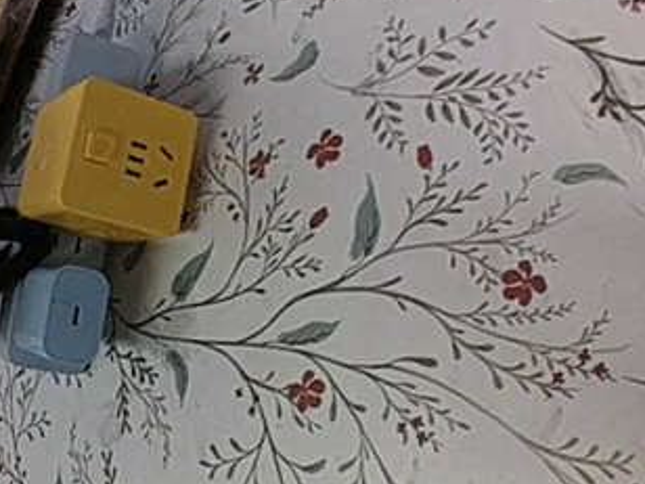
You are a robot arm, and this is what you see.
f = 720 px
Input: Judging from the image, how far is the point at (124, 275) from the point at (189, 294), in cm? Digits only.
Output: 5.3
Input: depth of the point at (189, 294)
(Unit: cm) Digits only.
Output: 31.0
Input: Is the point at (124, 275) less than 70 centimetres away from where the picture was taken? Reply YES or NO.
Output: YES
Input: Say the depth of the point at (635, 353). (Unit: cm) Digits only.
Output: 18.7
Input: Which of the point at (396, 45) and the point at (32, 401) is the camera farther from?
Output: point at (32, 401)
Input: the depth at the point at (237, 229), in cm? Digits only.
Output: 30.3
Input: what depth is the point at (616, 97) at
(Unit: cm) Digits only.
Output: 21.1
